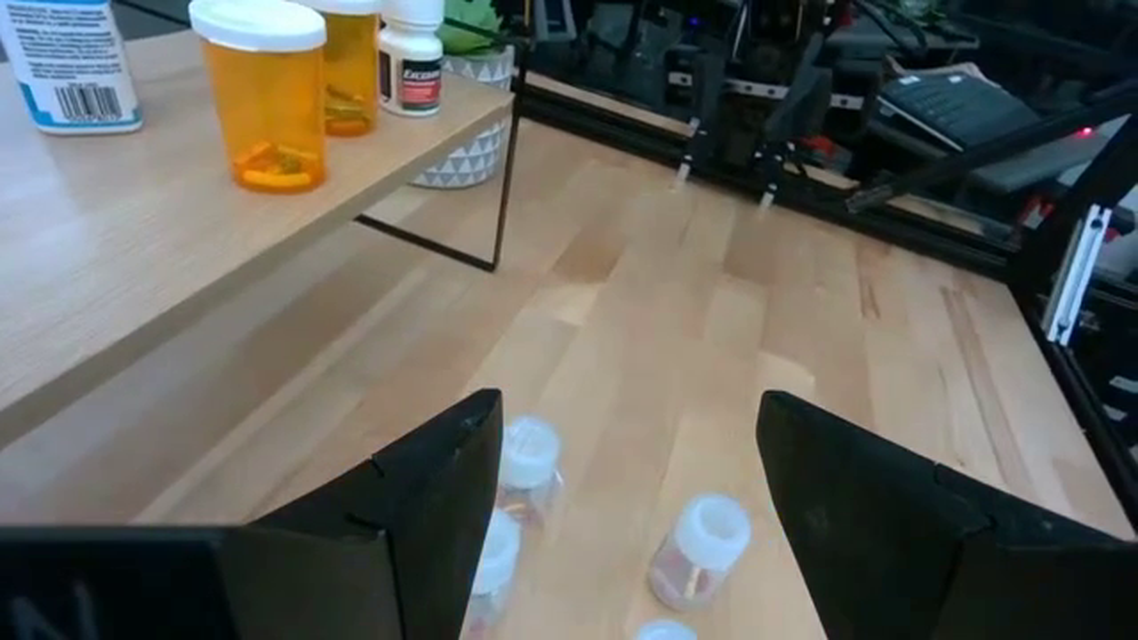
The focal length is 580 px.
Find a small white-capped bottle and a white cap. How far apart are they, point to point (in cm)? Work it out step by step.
Small white-capped bottle: at (708, 539), depth ≈ 26.3 cm
White cap: at (255, 34), depth ≈ 20.1 cm
Difference in the image plane ≈ 26.5 cm
Depth difference = 26.3 - 20.1 = 6.2 cm
Distance = sqrt(difference in the image plane^2 + depth difference^2) = sqrt(26.5^2 + 6.2^2) = 27.2 cm
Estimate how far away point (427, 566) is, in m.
0.07
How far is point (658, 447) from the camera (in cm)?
38.6
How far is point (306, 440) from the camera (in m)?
0.33
